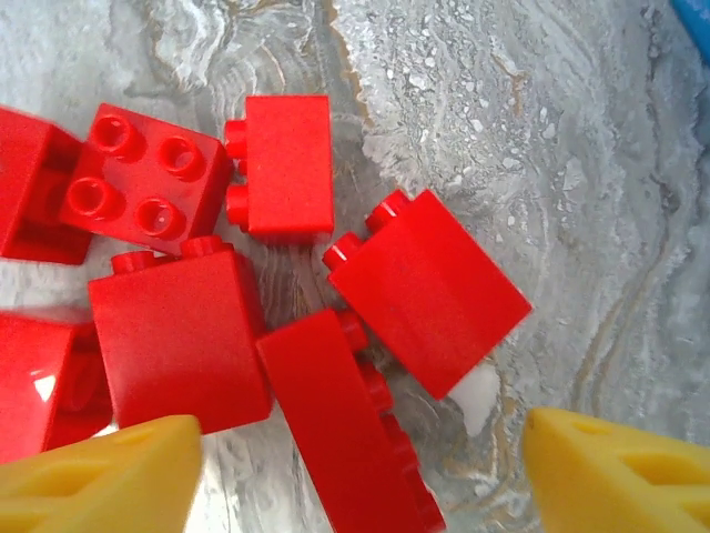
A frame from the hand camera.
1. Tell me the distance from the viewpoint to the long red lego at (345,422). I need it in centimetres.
9.6
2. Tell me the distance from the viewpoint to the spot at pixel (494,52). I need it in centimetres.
13.7
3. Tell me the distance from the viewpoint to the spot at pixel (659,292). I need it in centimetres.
13.9
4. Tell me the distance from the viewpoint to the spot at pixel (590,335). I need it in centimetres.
13.6
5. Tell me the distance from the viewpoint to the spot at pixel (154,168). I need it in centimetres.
10.5
